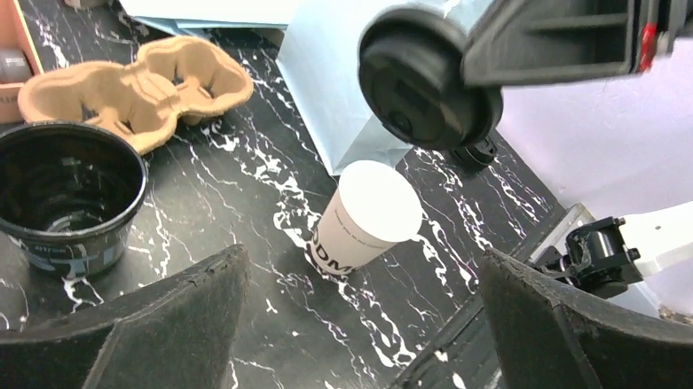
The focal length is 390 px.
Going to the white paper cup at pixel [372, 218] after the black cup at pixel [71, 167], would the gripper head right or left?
right

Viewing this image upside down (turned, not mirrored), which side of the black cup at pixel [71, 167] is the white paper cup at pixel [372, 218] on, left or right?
left

